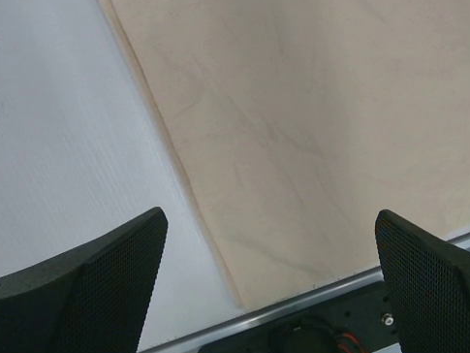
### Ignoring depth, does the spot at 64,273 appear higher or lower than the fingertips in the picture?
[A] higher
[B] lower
B

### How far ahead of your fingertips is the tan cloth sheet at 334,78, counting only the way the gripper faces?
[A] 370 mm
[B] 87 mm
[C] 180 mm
C

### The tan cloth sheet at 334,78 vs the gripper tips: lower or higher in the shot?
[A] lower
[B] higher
B

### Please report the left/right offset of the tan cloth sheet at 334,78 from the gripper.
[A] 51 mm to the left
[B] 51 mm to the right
B

